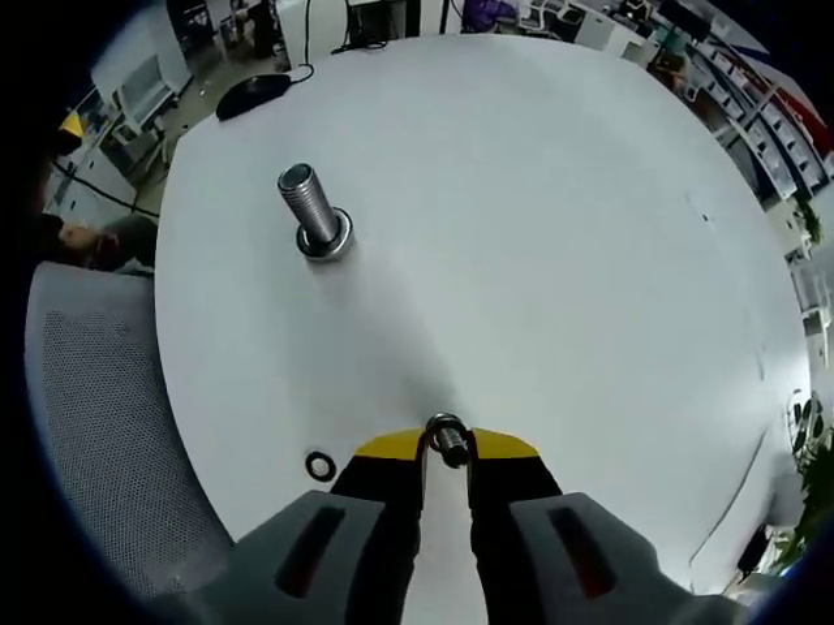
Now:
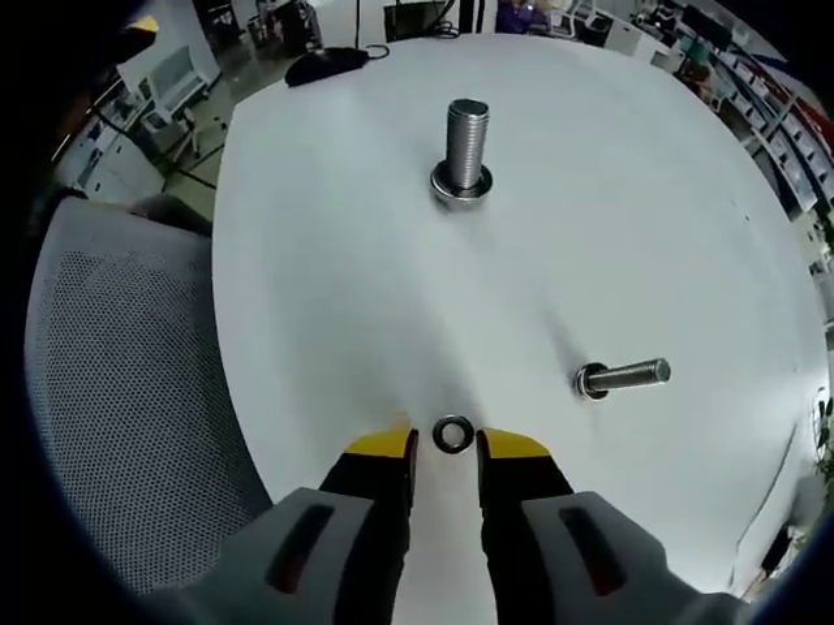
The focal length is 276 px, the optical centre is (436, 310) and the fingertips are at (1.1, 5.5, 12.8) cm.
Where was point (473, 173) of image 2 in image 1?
[329, 229]
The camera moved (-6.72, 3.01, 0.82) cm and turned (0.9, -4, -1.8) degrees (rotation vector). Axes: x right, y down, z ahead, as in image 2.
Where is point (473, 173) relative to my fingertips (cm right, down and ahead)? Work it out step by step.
Match in image 1: (329, 229)
Lens distortion: too large to triangulate
Estimated depth ≈ 13.5 cm
Right of the camera ≈ 2.0 cm
Down from the camera ≈ -7.4 cm
From the fingertips = (right, down, depth) - fingertips = (2.0, -7.4, 13.5) - (1.1, 5.5, 12.8) = (0.9, -12.9, 0.7) cm
Between the fingers? no
